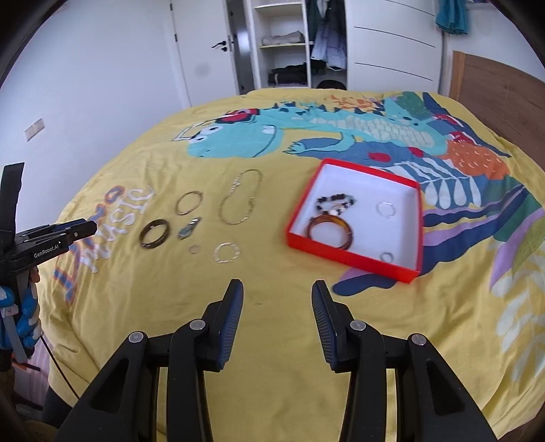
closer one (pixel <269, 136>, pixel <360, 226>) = pixel <360, 226>
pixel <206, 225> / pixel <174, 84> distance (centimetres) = 242.9
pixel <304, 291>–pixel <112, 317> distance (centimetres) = 31.5
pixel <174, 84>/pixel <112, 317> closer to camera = pixel <112, 317>
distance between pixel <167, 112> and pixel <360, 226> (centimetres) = 241.9
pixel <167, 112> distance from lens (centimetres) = 182.9
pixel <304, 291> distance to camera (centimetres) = 26.7
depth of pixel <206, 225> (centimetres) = 37.4
